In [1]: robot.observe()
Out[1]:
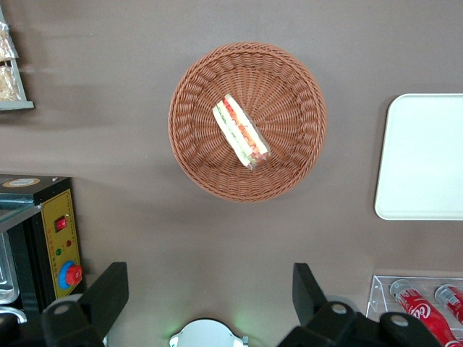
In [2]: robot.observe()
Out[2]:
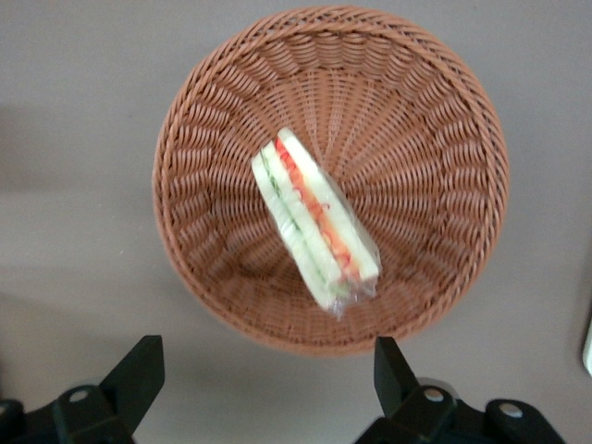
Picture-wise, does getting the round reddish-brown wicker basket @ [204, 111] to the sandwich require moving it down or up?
down
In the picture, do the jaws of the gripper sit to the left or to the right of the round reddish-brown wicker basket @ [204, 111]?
right
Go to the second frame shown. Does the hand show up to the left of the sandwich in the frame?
yes
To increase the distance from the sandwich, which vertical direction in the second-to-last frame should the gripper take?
down
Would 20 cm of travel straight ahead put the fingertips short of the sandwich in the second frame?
no
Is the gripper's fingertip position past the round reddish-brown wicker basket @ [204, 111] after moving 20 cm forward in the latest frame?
yes
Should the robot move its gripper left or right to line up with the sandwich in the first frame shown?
right
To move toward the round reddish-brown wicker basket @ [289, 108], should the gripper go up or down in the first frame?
up
